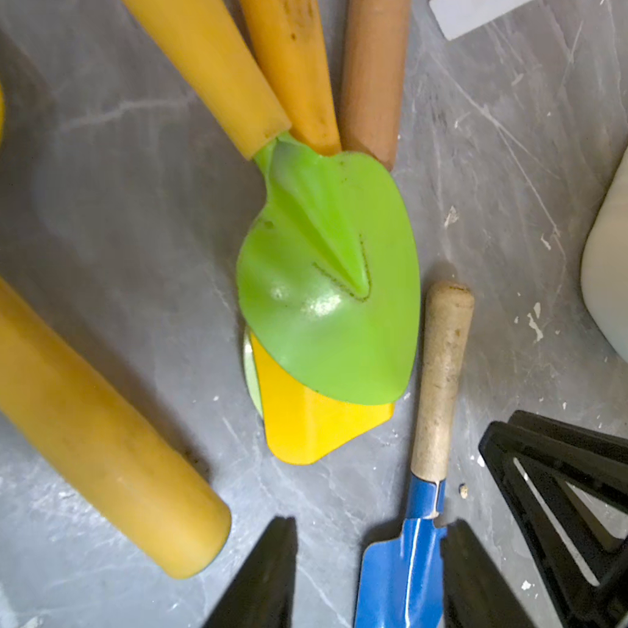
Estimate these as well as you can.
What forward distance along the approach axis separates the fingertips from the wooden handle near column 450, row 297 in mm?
106 mm

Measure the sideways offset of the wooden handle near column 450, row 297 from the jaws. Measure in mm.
41 mm to the right

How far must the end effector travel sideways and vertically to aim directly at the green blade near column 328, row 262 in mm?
10 mm to the left and 42 mm up

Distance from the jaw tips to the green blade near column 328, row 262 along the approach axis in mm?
62 mm

